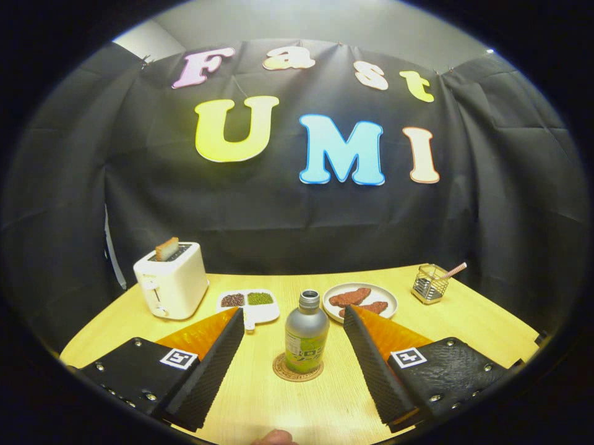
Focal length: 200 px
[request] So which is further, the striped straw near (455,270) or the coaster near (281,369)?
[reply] the striped straw
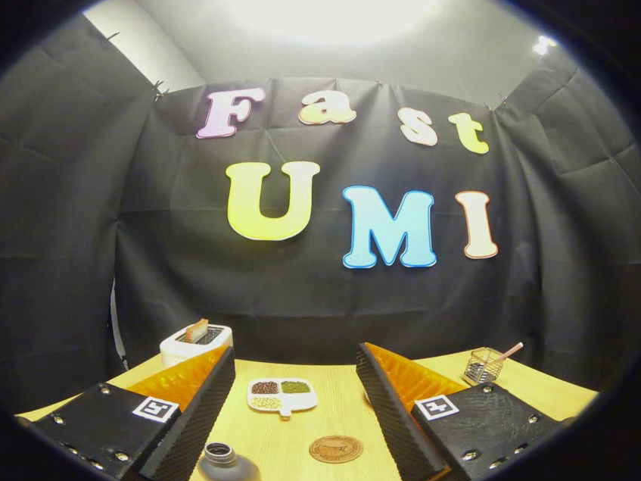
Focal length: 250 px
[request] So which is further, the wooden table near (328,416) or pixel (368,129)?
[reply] pixel (368,129)
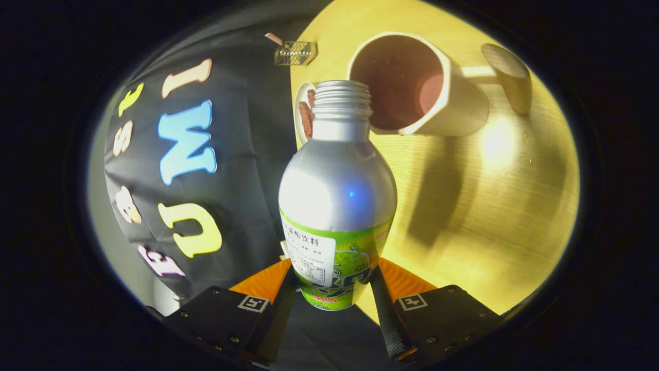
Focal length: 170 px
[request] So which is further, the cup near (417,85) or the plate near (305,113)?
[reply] the plate
